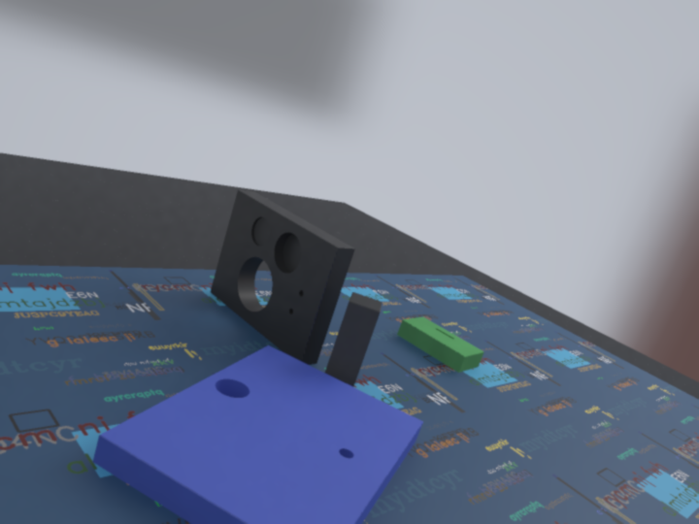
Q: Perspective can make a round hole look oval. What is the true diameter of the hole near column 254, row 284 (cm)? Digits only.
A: 5.1
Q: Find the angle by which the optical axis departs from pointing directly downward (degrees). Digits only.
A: 75
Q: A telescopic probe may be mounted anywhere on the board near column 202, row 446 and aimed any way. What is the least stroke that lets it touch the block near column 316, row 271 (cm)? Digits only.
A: 2.6
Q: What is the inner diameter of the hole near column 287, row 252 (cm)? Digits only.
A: 3.6
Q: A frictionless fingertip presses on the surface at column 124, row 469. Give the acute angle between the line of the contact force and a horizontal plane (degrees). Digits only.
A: 0
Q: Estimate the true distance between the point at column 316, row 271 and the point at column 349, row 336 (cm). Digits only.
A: 6.3
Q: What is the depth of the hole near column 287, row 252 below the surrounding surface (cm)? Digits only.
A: 1.1
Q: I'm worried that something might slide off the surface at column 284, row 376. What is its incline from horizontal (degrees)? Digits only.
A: 0
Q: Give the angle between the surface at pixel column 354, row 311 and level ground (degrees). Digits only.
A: 90
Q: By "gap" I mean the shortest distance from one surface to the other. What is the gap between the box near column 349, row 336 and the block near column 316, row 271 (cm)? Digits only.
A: 1.3
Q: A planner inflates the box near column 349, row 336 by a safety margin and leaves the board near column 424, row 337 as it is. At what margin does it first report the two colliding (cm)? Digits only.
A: 14.0
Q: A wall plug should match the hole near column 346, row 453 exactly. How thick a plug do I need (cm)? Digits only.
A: 1.0
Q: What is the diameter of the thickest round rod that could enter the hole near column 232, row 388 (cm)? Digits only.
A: 2.4
